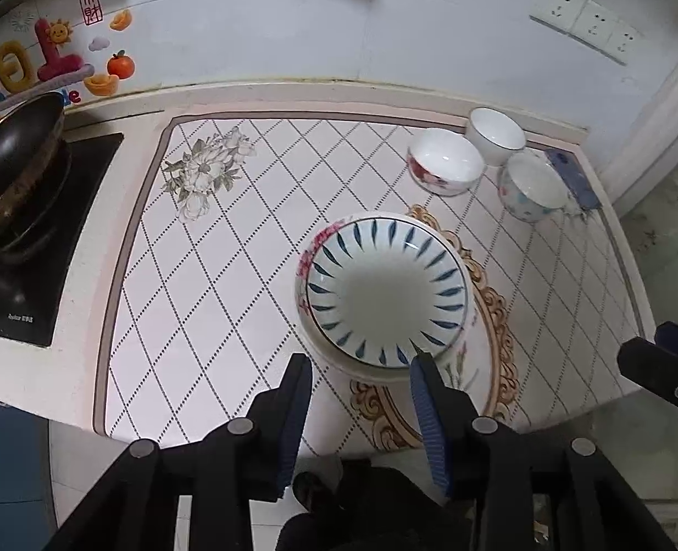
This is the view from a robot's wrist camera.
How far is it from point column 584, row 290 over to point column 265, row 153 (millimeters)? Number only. 561
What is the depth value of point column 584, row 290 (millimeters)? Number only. 440
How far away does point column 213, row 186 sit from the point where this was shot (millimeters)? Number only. 464
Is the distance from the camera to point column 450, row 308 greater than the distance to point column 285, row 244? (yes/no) No.
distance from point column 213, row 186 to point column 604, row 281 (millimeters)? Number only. 662
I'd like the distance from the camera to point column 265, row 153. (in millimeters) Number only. 497
